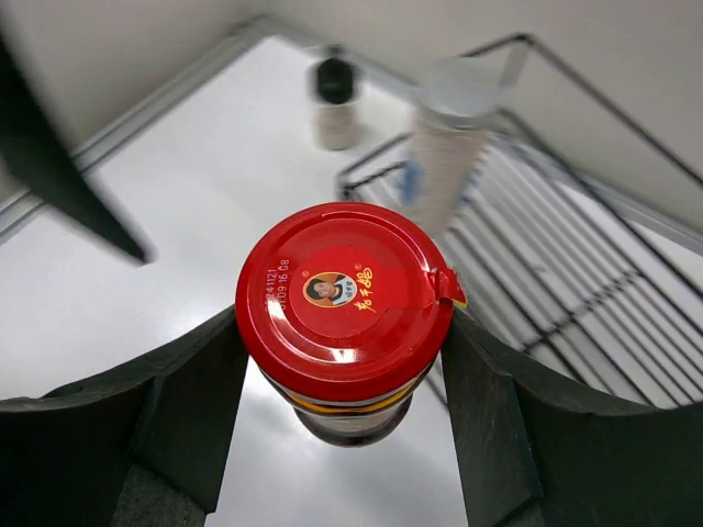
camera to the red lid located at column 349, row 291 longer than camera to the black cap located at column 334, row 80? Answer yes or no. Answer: No
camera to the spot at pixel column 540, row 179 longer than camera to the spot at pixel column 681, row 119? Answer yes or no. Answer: Yes
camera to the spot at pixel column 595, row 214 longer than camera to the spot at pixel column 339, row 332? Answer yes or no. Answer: Yes
